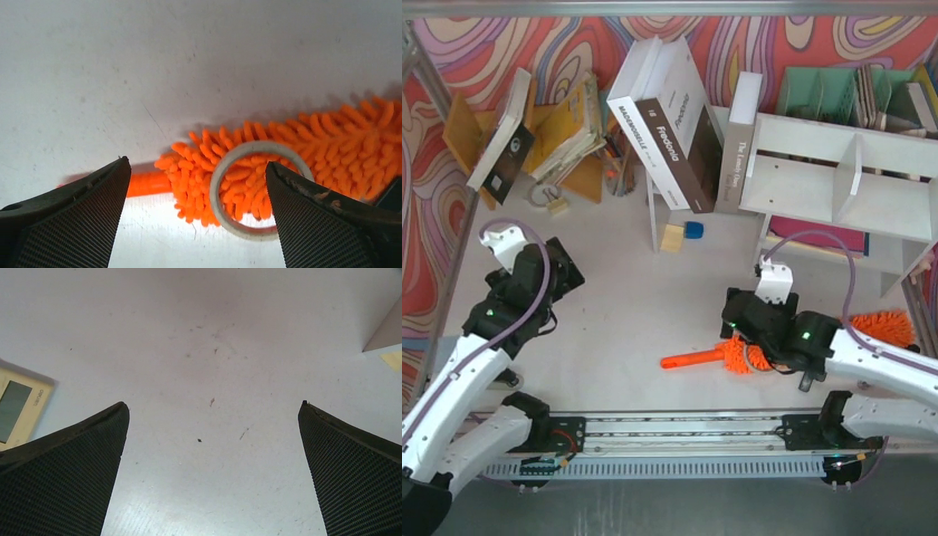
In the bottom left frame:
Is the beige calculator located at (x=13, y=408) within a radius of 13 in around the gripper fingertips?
Yes

